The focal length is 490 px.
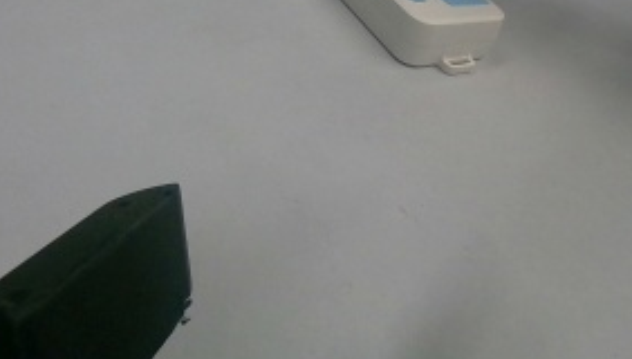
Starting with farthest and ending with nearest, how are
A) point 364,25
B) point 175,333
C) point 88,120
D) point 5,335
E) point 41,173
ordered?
1. point 364,25
2. point 88,120
3. point 41,173
4. point 175,333
5. point 5,335

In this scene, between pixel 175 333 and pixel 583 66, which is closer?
pixel 175 333

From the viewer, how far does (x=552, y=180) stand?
0.221 meters

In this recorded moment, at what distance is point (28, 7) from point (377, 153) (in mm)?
176

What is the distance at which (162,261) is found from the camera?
0.279ft

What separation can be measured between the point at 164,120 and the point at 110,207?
12.6 cm

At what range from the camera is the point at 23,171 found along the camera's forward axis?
0.580 feet

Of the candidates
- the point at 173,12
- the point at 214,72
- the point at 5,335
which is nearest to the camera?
the point at 5,335

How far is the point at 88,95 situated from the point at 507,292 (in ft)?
0.598

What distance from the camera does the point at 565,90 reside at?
0.921 ft

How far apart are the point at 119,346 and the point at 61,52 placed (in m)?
0.186

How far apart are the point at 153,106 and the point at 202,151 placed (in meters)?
0.032

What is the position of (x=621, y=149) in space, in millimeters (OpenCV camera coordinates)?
(170, -17, 249)

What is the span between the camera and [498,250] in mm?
186

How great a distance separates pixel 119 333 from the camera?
0.075 metres

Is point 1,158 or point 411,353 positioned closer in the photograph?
point 411,353

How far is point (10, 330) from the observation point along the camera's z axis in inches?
2.28

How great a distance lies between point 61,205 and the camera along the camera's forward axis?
170mm

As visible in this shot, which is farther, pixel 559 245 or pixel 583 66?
pixel 583 66

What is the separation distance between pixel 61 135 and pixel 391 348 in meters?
0.141

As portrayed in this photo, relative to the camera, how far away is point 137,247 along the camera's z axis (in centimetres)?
7.9

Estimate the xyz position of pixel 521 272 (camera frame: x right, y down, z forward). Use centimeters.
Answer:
(7.9, 3.6, 18.0)

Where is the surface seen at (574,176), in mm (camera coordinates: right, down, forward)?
(128, -2, 226)
